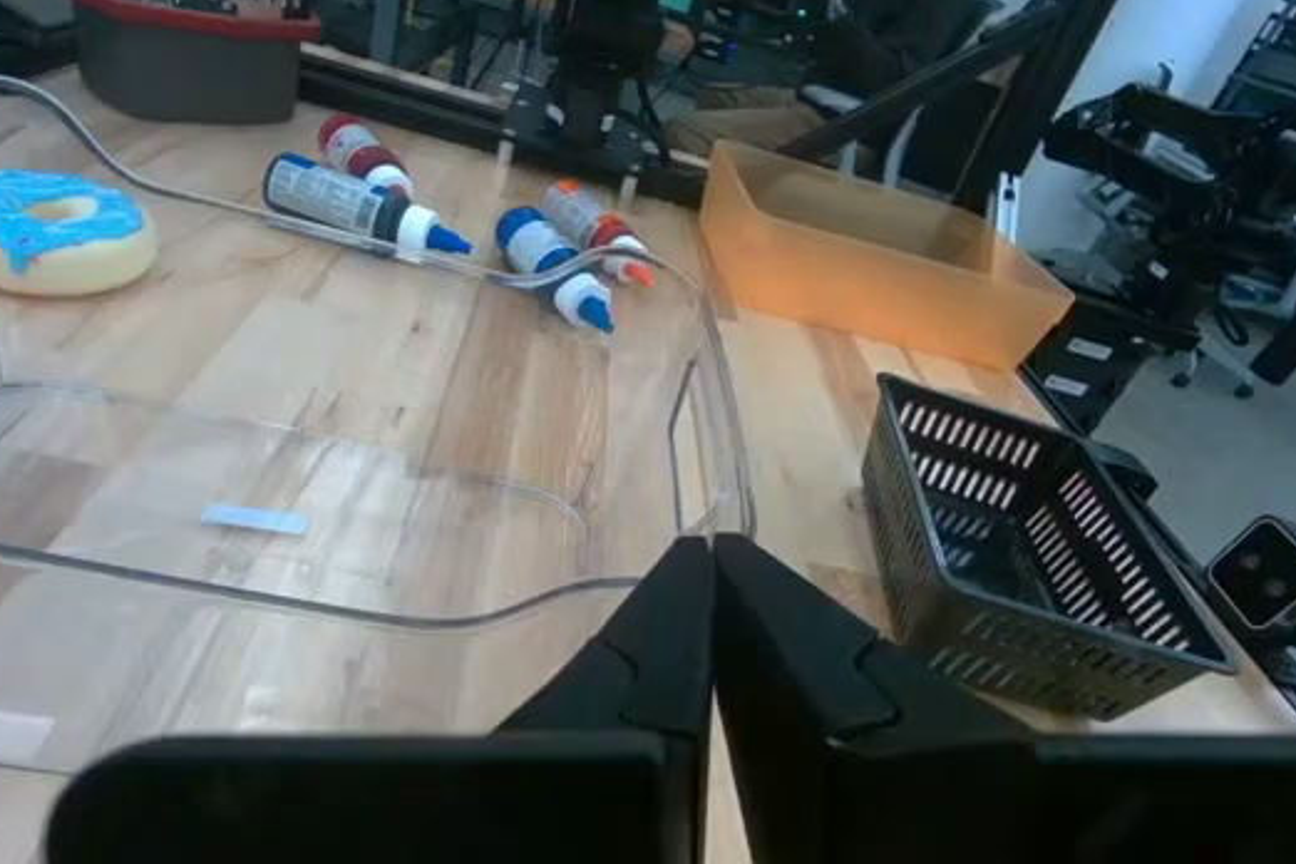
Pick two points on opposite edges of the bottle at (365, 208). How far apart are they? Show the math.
Real size ≈ 12.2 cm
Endpoints: (265, 175), (470, 244)
Size in pixels = √((470 - 265)² + (244 - 175)²) = 216 px
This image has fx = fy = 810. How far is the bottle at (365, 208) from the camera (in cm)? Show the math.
Depth = focal length · real size / size in pixels = 810 · 12.2 / 216 = 45.8 cm
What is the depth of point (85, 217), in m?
0.357
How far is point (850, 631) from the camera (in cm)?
7.5
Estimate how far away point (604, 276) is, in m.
0.527
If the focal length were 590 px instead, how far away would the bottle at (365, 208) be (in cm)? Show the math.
Depth = focal length · real size / size in pixels = 590 · 12.2 / 216 = 33.3 cm
